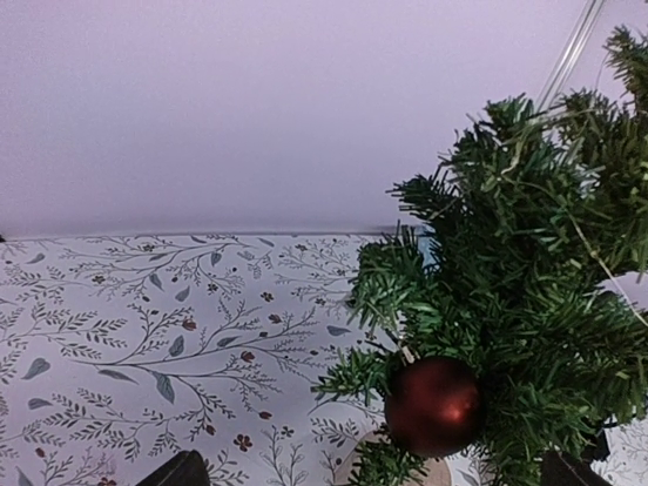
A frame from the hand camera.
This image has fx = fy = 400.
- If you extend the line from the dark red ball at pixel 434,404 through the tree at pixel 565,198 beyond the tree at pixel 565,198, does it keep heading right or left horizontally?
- right
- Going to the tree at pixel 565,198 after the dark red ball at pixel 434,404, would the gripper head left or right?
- right
